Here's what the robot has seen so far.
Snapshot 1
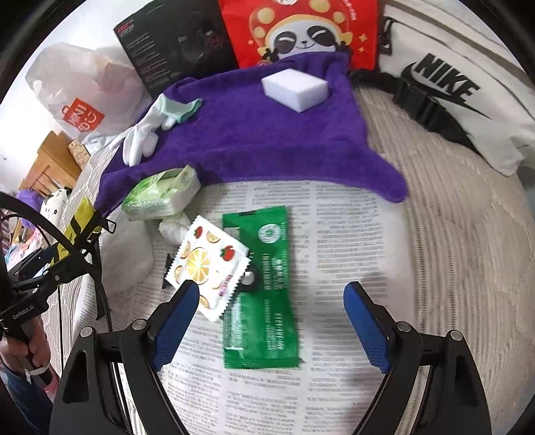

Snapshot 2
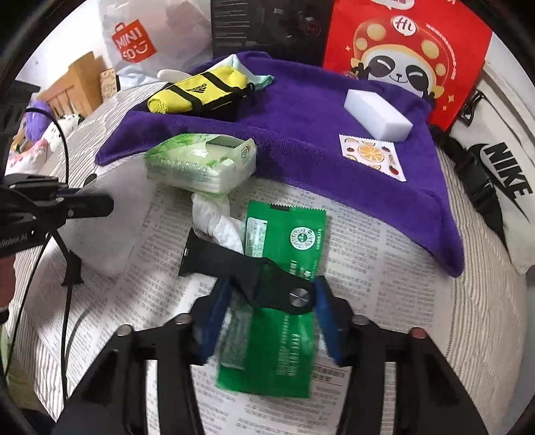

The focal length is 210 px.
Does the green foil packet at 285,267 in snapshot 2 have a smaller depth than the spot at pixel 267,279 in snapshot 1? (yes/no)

Yes.

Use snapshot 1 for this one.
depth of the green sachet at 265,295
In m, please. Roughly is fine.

0.14 m.

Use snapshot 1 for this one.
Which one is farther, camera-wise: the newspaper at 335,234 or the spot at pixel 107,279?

The spot at pixel 107,279.

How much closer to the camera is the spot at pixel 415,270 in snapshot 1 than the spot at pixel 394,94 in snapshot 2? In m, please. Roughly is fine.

0.08 m.

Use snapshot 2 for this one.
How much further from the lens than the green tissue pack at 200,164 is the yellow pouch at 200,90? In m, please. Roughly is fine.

0.06 m.

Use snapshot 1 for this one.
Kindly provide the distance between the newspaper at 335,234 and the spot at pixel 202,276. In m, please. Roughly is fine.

0.11 m.

